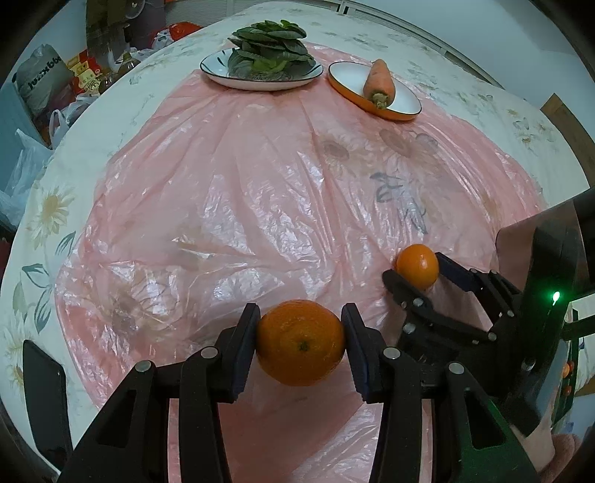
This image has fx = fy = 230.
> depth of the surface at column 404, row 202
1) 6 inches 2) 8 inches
2) 8 inches
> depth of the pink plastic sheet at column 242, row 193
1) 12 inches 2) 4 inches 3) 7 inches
3) 7 inches
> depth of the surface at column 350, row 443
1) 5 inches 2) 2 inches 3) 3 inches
1) 5 inches
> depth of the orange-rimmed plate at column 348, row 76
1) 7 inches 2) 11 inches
2) 11 inches
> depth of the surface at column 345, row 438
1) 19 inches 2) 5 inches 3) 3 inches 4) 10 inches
2) 5 inches
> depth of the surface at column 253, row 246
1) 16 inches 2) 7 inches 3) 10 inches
2) 7 inches
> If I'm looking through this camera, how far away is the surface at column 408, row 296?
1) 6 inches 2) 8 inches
1) 6 inches
